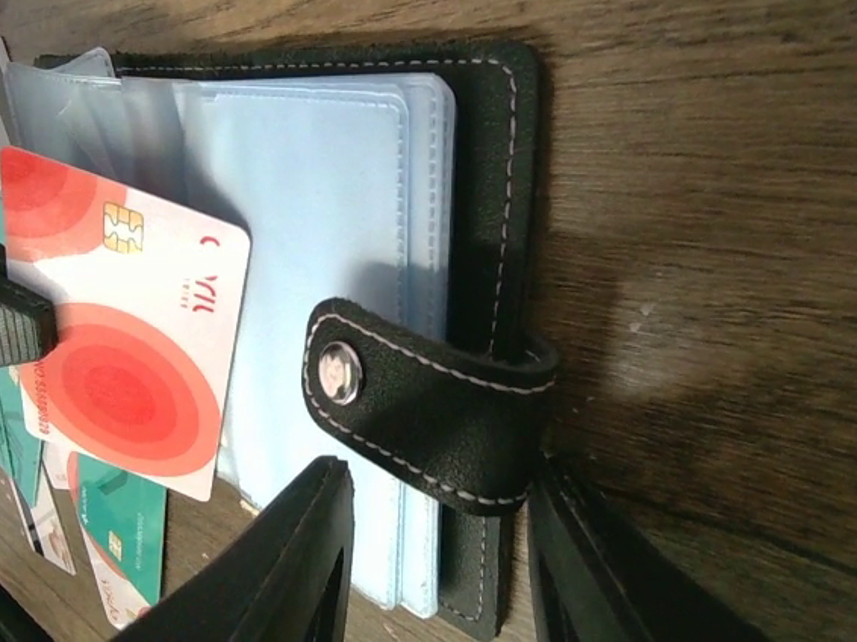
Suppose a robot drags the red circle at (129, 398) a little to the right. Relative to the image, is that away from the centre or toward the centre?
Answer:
toward the centre
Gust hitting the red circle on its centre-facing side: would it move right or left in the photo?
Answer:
left
